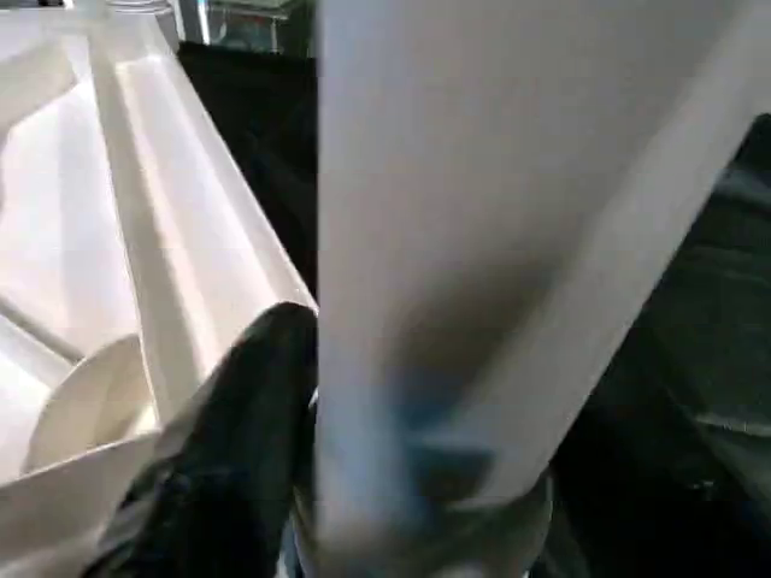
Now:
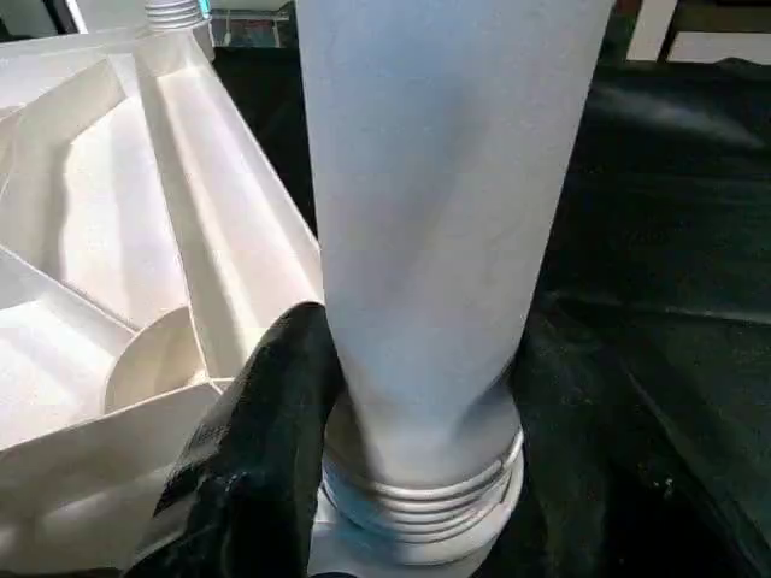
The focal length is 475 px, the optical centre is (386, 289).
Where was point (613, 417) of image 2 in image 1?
on the gripper
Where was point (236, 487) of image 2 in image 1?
on the gripper
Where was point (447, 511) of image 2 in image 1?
out of view
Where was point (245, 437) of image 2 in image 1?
on the gripper
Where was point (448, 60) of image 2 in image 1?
out of view
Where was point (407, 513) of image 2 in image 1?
out of view
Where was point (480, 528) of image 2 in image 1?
out of view
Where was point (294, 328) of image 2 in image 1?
on the gripper
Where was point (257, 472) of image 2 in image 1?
on the gripper
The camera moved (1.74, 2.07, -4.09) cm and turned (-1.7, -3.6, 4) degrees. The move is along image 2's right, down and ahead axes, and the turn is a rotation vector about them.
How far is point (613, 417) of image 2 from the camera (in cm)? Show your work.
Same point in image 1: it moves with the camera, so can't triangulate
Estimated depth: about 5.8 cm
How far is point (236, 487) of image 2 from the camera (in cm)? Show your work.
Same point in image 1: it moves with the camera, so can't triangulate
Estimated depth: about 4.9 cm
